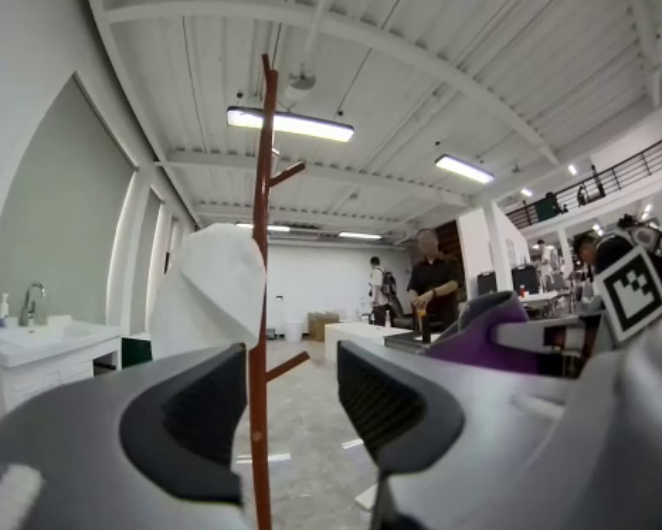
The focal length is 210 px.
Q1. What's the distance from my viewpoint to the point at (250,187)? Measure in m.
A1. The depth is 3.2 m.

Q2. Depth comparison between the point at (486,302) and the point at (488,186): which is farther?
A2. The point at (488,186), I'd say.

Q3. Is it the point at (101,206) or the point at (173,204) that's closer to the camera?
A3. That's the point at (101,206).

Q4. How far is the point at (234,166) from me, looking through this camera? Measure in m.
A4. Estimated at 2.3 m.

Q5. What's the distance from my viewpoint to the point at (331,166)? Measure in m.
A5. Estimated at 2.8 m.

